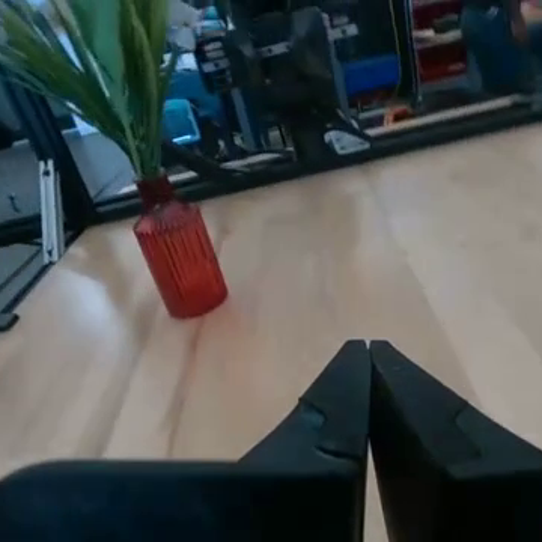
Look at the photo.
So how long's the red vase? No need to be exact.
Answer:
About 12 cm.
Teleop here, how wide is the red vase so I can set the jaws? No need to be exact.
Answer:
About 6 cm.
